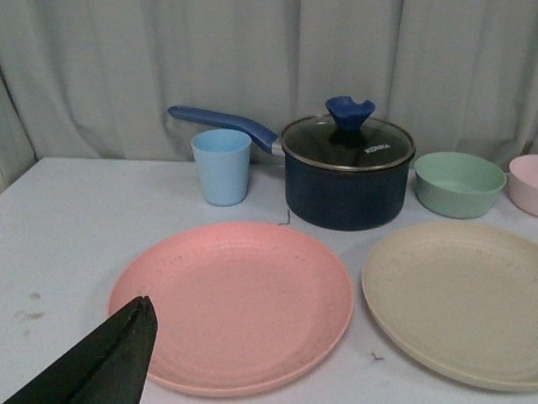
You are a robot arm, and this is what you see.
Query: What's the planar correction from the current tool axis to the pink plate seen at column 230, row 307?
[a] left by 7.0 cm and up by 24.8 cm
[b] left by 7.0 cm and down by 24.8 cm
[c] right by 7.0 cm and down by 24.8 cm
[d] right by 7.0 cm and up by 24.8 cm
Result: b
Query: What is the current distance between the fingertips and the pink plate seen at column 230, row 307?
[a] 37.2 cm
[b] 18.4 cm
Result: a
